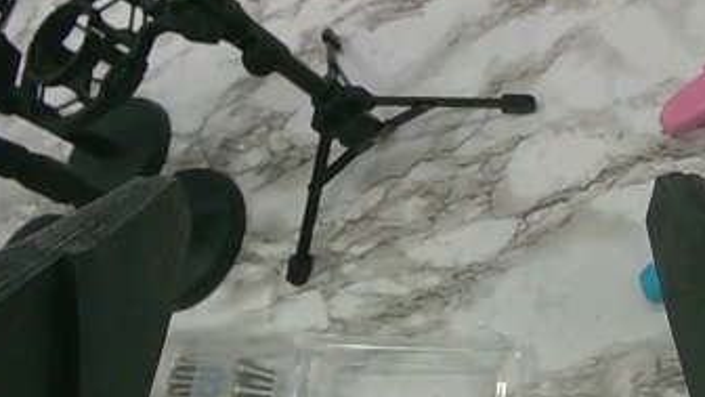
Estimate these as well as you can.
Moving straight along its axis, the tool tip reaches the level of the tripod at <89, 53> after 8.6 in.
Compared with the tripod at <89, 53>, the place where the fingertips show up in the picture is lower.
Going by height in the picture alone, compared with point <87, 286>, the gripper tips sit higher.
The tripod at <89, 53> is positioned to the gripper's left.
